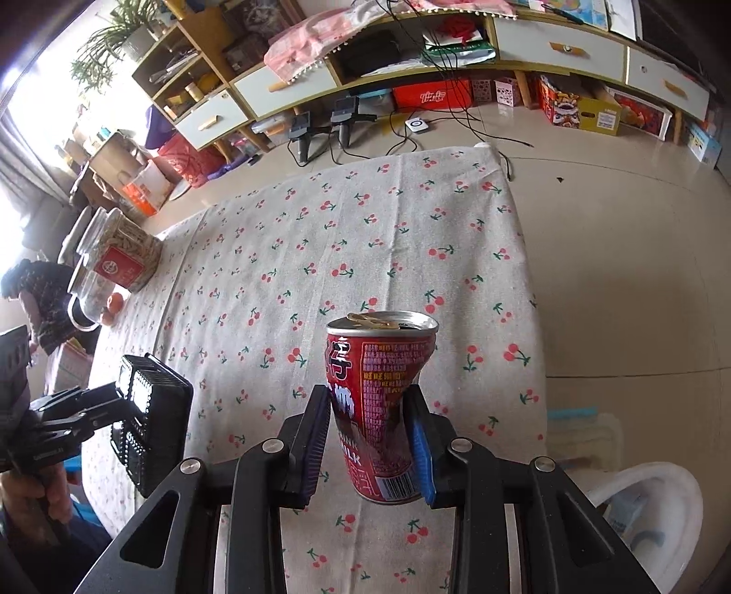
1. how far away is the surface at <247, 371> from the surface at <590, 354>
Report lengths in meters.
The surface at <590, 354> and the surface at <247, 371> sit about 0.527 meters from each other.
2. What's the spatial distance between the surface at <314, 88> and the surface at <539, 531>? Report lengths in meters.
The direct distance between the surface at <314, 88> and the surface at <539, 531> works out to 1.127 meters.
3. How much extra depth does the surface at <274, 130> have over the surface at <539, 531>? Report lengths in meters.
From the camera, the surface at <274, 130> is more distant than the surface at <539, 531> by 0.899 meters.
